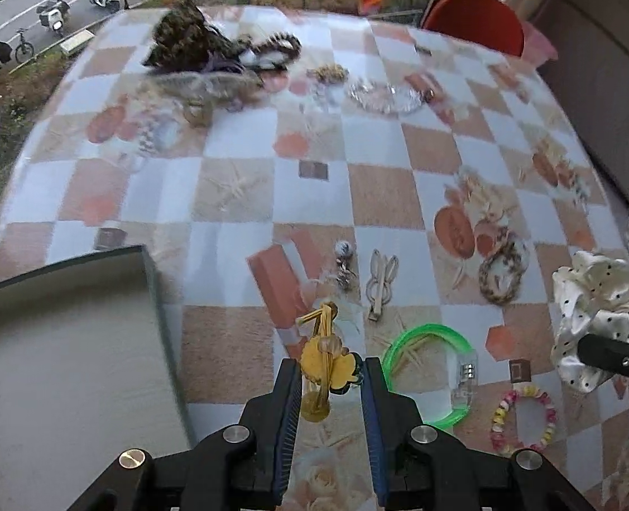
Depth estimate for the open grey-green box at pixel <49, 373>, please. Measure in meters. Approximately 0.179m.
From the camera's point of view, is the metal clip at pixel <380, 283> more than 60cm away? No
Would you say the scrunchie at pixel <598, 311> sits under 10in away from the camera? Yes
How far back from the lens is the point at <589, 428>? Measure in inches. It's about 8.9in away.
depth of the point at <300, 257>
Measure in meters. Depth: 0.256m.
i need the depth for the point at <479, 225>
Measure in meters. Approximately 0.299m.
